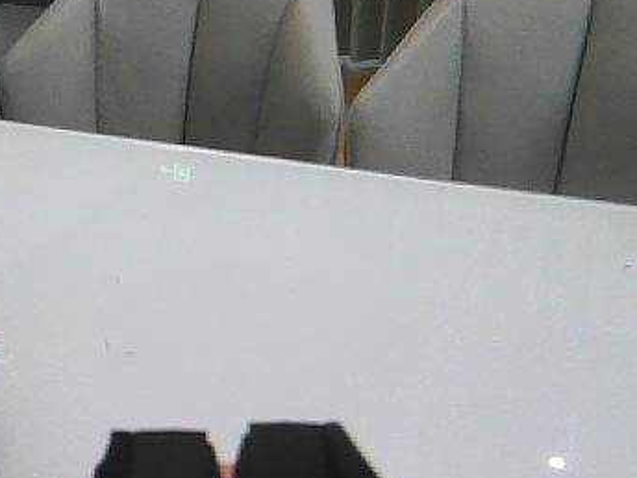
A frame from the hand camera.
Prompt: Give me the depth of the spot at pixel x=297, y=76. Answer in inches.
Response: 44.9 inches

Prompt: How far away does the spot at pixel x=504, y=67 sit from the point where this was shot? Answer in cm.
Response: 114.2 centimeters

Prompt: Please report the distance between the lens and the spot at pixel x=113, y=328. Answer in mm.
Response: 627 millimeters

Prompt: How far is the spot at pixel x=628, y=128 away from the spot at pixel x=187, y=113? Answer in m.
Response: 0.562 meters

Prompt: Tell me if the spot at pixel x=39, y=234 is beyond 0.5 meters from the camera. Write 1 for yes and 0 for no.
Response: 1

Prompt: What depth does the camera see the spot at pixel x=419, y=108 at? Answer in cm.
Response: 112.5 centimeters

